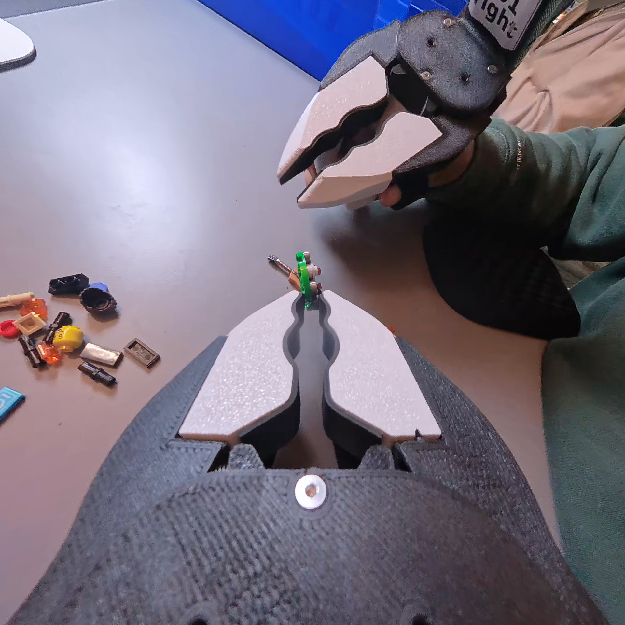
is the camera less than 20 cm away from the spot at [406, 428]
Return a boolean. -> True
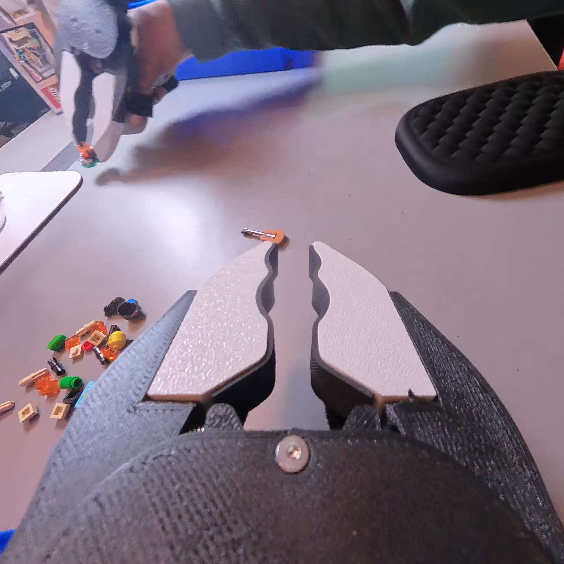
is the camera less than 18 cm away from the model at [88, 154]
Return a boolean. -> False
